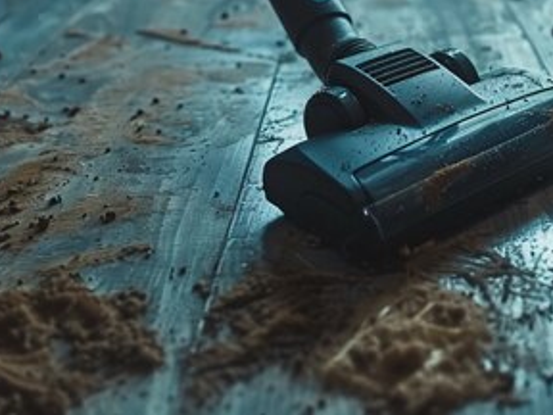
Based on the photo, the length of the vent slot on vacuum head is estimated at 0.055 metres.
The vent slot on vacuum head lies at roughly 1.147 metres from the camera.
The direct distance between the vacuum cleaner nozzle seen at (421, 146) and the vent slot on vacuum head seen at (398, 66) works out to 0.100 metres.
